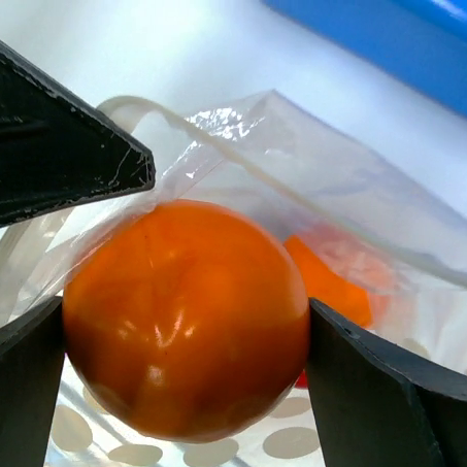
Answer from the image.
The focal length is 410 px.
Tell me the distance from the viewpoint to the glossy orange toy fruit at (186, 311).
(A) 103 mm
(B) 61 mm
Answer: (A) 103 mm
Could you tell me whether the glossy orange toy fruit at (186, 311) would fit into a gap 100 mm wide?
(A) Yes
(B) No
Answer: (A) Yes
